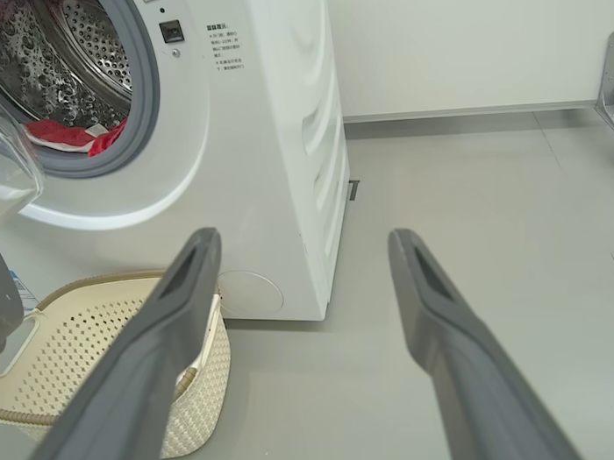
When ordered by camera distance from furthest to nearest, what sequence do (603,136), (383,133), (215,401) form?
(383,133) → (603,136) → (215,401)

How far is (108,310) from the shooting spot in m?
0.620

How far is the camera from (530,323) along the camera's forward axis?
577 mm

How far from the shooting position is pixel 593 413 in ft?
1.529

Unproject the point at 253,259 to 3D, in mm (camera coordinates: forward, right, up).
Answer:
(560, -72, -38)

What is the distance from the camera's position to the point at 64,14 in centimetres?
68.5

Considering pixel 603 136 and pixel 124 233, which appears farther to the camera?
pixel 603 136

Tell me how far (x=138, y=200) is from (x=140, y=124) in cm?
11.0

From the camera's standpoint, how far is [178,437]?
47.0 centimetres

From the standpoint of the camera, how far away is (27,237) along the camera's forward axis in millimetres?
604

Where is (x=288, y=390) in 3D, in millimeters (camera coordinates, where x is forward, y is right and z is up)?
(556, -26, -208)

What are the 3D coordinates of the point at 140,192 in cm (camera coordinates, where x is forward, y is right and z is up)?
(54.0, -21.3, 4.9)

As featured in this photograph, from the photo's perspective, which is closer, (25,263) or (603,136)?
(25,263)

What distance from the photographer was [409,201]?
858 mm

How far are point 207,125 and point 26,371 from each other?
1.290ft

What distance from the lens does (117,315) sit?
0.626m

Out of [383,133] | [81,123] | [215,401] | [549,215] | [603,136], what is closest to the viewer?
[215,401]

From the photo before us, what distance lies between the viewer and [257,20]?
39.6 cm

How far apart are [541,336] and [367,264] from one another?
27.5 centimetres

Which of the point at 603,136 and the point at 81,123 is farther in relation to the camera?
the point at 603,136

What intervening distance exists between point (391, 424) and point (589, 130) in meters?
0.820

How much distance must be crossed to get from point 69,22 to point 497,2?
777mm

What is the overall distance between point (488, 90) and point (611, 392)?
661 millimetres
